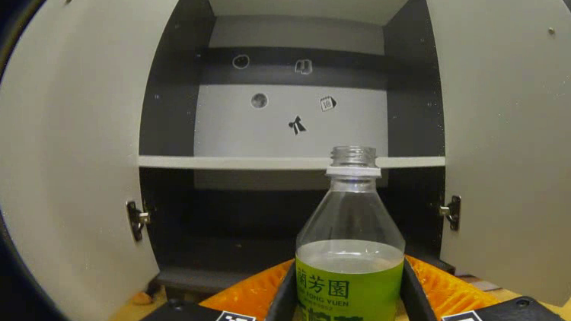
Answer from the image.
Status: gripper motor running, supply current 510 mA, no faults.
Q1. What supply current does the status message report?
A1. The reported supply current is 510 mA.

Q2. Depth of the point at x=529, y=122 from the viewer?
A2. 15.7 cm

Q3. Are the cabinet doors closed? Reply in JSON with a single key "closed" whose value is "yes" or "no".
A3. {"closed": "no"}

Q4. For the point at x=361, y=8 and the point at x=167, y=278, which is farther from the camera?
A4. The point at x=361, y=8

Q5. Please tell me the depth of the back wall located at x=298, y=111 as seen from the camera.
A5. 57.5 cm

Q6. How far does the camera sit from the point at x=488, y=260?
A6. 21.2 cm

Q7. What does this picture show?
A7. It shows a gripper holding an uncapped plastic bottle with a green label in front of an open cabinet.

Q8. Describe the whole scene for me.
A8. A clear plastic bottle with a green label and no cap is held between dark gripper fingers with orange parts. Behind it is an open cabinet with pale doors, a dark interior and a light-coloured shelf. Several small stickers or markings are on the back of the cabinet above the shelf.

